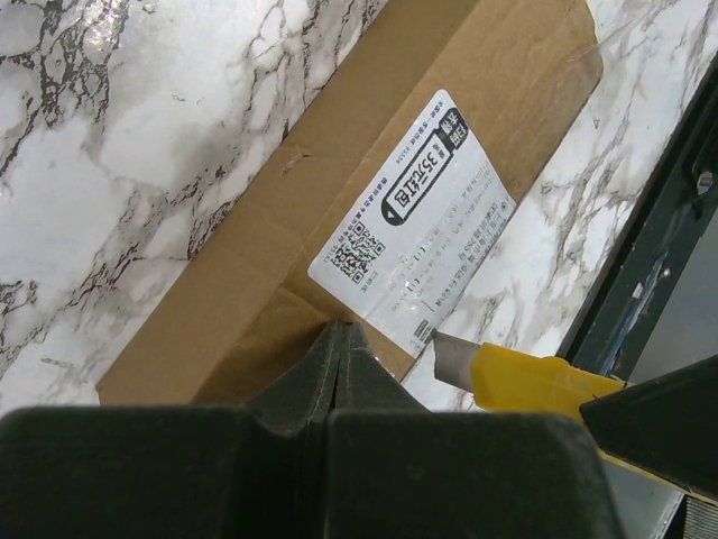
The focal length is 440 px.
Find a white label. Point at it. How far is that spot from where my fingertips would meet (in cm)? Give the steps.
Where the fingertips would meet: pixel (343, 330), depth ≈ 14.9 cm
White label: pixel (399, 261), depth ≈ 15.3 cm
Forward = object depth - fingertip depth = 15.3 - 14.9 = 0.4 cm
Right of the fingertips ≈ 2.0 cm
Down from the fingertips ≈ -2.4 cm
Distance = √(forward² + right² + down²) = √(0.4² + 2.0² + (-2.4)²) = 3.1 cm
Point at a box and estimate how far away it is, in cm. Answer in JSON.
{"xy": [447, 83], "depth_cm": 14.4}
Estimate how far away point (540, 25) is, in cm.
16.0
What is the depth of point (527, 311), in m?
0.336
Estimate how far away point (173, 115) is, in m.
0.165
